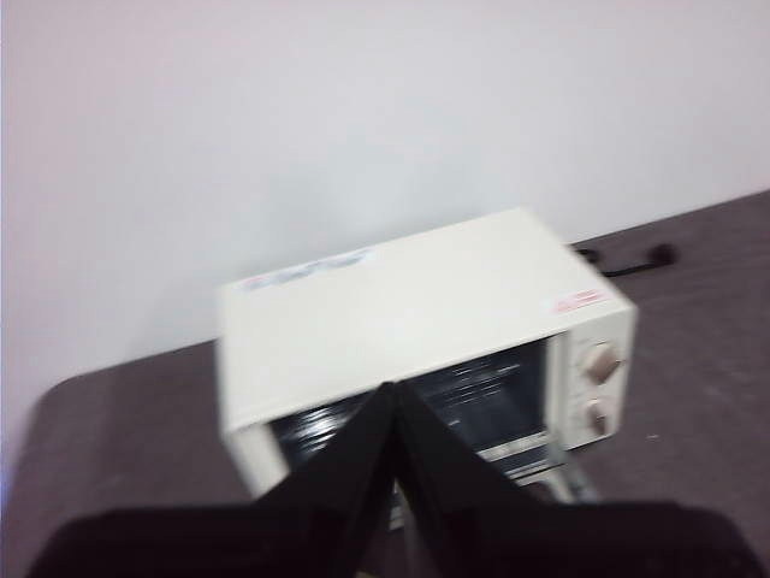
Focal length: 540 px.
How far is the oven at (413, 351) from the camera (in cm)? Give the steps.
Actual span ≈ 38.3 cm
Opposite edges: (217, 348), (630, 356)
Span in pixels = √((630 - 217)² + (356 - 348)²) = 413 px
Depth = focal length · actual span / span in pixels = 540 · 38.3 / 413 = 50.1 cm
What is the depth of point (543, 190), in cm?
85.8
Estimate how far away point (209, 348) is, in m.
0.837
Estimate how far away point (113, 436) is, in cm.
71.6
